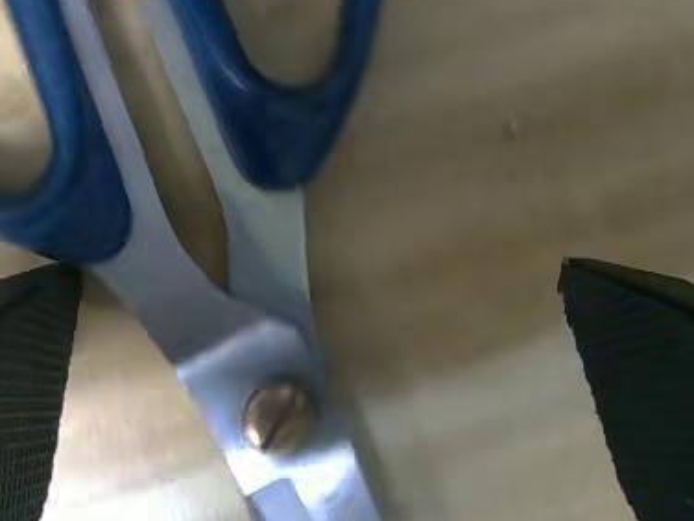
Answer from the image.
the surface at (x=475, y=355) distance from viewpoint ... 12 centimetres
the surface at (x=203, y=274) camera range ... 10 centimetres
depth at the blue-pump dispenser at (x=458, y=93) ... Not in this picture
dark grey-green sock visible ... 0
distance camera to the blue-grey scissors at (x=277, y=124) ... 10 centimetres
